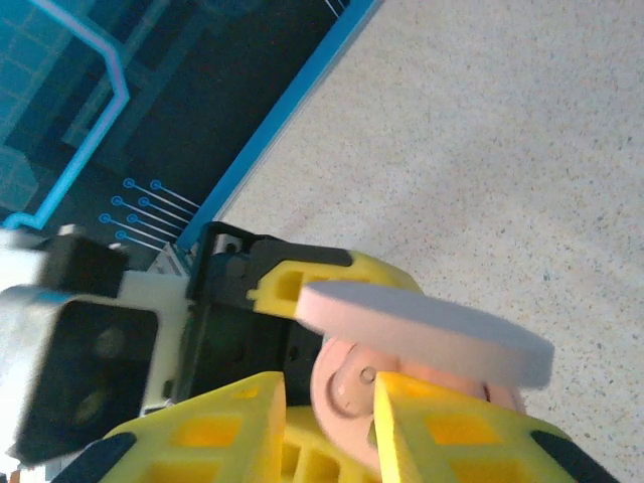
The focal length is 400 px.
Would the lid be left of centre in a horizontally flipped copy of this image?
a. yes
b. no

a

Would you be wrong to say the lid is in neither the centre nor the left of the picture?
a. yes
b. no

b

